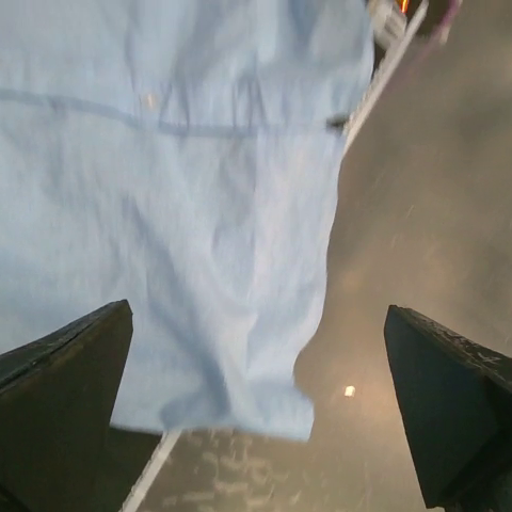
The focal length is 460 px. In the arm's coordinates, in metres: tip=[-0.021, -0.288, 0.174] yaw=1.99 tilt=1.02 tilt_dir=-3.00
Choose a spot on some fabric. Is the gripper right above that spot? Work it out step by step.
Fabric: at (75, 152)
Where the gripper would land: (163, 310)
Error right in the image ≈ -0.053 m
Error up in the image ≈ 0.093 m
Image right, in the arm's axes = (cos(yaw), sin(yaw)) = (cos(1.99), sin(1.99)) = (-0.407, 0.913)
Image up, in the arm's axes = (-sin(yaw), cos(yaw)) = (-0.913, -0.407)
Move = error right * image right + error up * image up = -0.053 * (-0.407, 0.913) + 0.093 * (-0.913, -0.407) = (-0.063, -0.086) m
Goal = tip + move = (-0.021, -0.288) + (-0.063, -0.086) = (-0.084, -0.374) m
Length of the move = sqrt((-0.063)^2 + (-0.086)^2) = 0.107 m
Lined up (within 0.02 m)? 0.107 >= 0.02, so no
